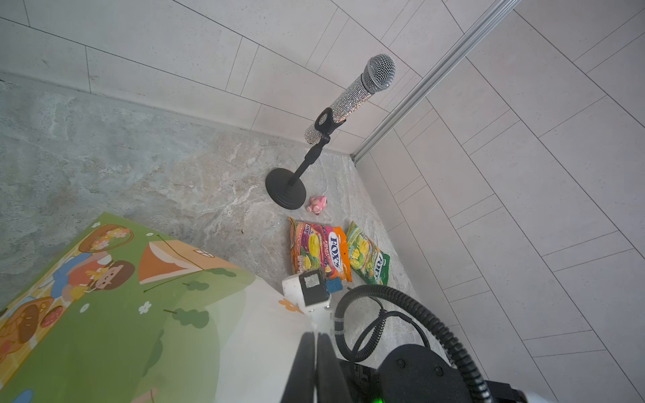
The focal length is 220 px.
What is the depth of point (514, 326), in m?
0.585
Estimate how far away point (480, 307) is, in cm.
64.0
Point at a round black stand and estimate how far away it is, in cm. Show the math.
Pixel: (290, 196)
Endpoints: (269, 173), (302, 204)
Span in the image = √((302 − 269)² + (204 − 173)²) = 45 px
Real span ≈ 11.2 cm
Distance = focal length × real span / span in the image = 220 × 11.2 / 45 = 54.8 cm
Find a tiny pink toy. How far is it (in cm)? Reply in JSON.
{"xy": [316, 206], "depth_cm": 59.6}
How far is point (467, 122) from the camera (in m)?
0.652
